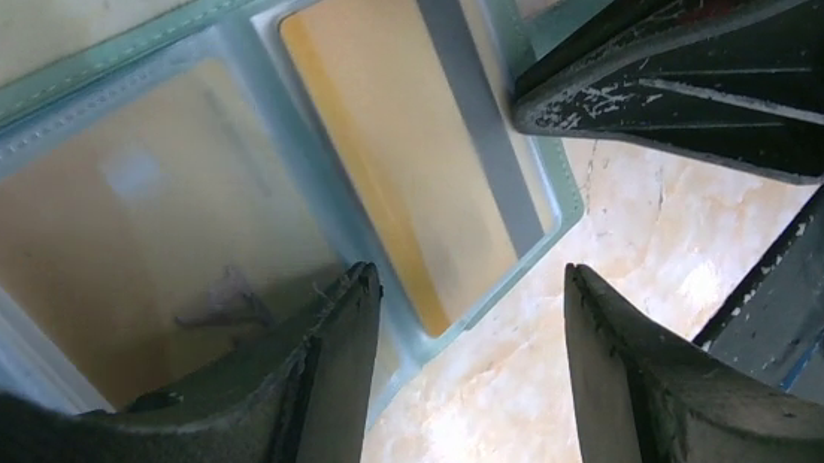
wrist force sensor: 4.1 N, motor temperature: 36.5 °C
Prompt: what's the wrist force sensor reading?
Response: the wrist force sensor reads 4.1 N.

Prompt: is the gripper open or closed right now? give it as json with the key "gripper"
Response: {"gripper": "open"}

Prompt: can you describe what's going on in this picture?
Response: a black gripper is reaching over a clear plastic holder with teal edges that has tan cards in its pockets. one card has a yellow stripe and a dark grey stripe. it all sits on a pale, mottled cream surface.

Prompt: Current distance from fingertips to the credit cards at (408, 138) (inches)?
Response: 1.5

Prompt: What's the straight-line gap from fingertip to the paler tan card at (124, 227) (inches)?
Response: 2.8

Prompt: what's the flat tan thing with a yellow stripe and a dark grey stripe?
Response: a card in a clear pocket

